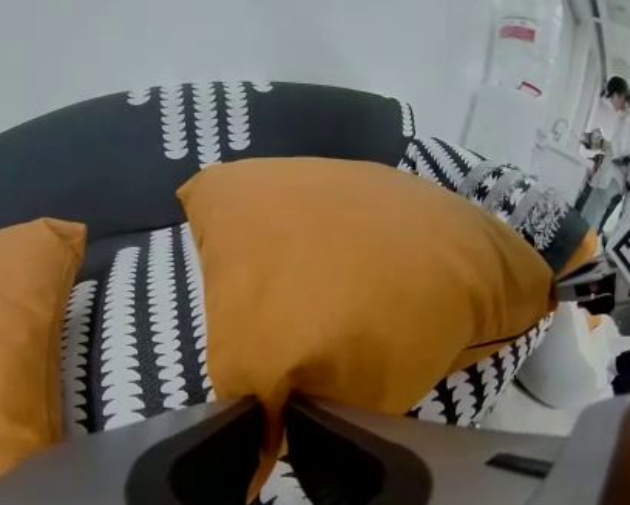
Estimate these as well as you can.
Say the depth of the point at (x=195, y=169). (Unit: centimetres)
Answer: It's roughly 42.0 centimetres from the lens.
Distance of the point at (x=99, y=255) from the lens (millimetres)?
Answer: It's 310 millimetres away.
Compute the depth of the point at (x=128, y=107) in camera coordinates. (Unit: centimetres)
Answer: About 31.9 centimetres from the camera.
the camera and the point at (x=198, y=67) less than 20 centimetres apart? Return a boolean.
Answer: False
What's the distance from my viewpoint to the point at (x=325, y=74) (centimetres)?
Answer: It's about 54.6 centimetres away.
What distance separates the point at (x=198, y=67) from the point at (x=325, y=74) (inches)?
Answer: Straight line: 12.3 inches.
